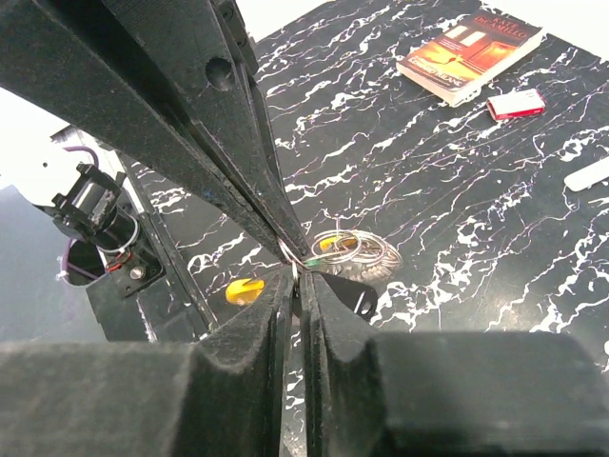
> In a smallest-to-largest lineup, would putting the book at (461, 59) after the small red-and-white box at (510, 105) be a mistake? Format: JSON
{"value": "no"}
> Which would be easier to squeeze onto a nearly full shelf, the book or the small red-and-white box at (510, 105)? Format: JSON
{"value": "the small red-and-white box"}
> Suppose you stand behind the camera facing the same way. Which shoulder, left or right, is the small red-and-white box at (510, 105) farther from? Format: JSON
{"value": "left"}
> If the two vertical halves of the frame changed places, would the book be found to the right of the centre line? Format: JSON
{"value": "no"}
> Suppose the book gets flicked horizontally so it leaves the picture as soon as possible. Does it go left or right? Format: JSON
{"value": "right"}
